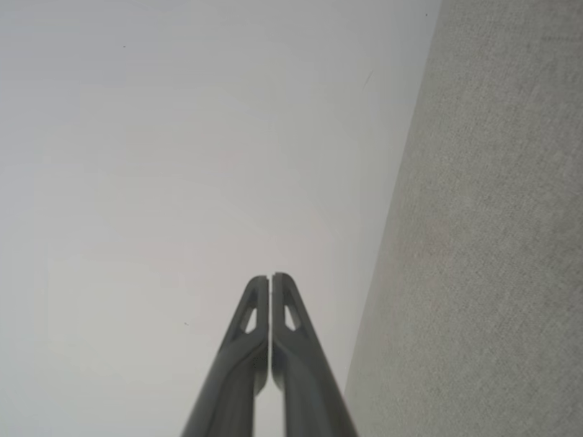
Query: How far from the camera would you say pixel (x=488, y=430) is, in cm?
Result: approx. 21.7 cm
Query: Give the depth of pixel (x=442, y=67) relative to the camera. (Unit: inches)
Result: approx. 12.3 in
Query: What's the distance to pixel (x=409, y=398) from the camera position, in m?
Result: approx. 0.326 m
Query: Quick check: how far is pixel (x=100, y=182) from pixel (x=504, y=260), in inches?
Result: approx. 20.2 in
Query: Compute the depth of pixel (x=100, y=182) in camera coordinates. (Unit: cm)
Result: approx. 51.3 cm
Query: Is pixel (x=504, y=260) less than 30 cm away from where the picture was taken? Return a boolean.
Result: true
